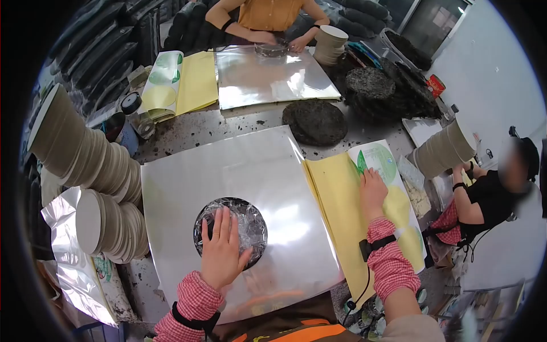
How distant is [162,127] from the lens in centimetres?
51.6

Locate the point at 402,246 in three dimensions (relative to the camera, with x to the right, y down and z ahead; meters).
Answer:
(0.364, 0.212, 0.432)

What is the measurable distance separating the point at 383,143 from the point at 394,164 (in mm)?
87

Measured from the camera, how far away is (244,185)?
47.5 cm

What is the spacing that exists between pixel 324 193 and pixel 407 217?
0.306 m

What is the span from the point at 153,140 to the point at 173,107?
0.484 ft

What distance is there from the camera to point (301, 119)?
578 mm

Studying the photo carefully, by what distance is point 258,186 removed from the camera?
1.569 ft

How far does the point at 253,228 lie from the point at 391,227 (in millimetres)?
364

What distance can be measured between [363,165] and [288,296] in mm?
518

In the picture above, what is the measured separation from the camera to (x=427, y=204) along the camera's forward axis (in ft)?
1.735

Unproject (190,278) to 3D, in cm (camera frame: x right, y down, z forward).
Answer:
(-19.5, 20.4, 27.3)

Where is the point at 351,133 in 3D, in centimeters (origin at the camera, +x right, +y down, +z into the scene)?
(26.1, -18.0, 65.4)

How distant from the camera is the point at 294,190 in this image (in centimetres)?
49.2

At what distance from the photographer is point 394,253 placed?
34.6 cm

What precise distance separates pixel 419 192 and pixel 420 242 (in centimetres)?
19.6

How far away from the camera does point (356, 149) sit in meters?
0.561

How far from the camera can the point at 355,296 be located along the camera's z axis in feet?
1.310
